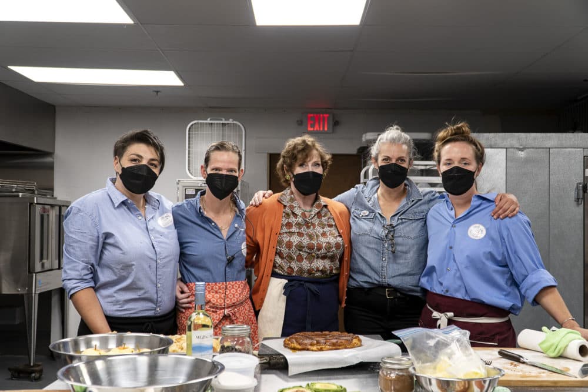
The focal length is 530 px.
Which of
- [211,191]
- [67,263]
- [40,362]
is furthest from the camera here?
[40,362]

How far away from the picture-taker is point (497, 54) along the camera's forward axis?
171 inches

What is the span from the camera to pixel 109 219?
2.12m

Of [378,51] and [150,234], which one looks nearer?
[150,234]

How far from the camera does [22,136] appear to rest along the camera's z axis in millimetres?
5844

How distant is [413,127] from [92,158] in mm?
4052

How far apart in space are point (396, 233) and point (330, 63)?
8.23 ft

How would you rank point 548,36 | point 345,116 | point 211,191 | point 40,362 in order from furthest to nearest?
point 345,116, point 40,362, point 548,36, point 211,191

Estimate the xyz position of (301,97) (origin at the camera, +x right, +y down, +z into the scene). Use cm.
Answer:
(9, -112, 599)

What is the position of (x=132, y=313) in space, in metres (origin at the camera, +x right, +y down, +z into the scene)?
(-0.65, 0.47, 2.10)

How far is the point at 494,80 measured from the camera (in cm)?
516

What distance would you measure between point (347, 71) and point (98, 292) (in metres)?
3.45

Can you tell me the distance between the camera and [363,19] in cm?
360

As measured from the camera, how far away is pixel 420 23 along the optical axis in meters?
3.65

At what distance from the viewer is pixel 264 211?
256cm

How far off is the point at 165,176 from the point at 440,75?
3515 mm

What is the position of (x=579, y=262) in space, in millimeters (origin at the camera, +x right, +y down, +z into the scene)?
(2403, 564, 4422)

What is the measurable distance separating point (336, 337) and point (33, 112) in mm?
5453

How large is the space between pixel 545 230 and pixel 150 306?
140 inches

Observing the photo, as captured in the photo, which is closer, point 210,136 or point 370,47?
point 370,47

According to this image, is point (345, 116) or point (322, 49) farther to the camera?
point (345, 116)

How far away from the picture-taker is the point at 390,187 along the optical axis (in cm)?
255

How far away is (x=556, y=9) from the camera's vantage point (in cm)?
343
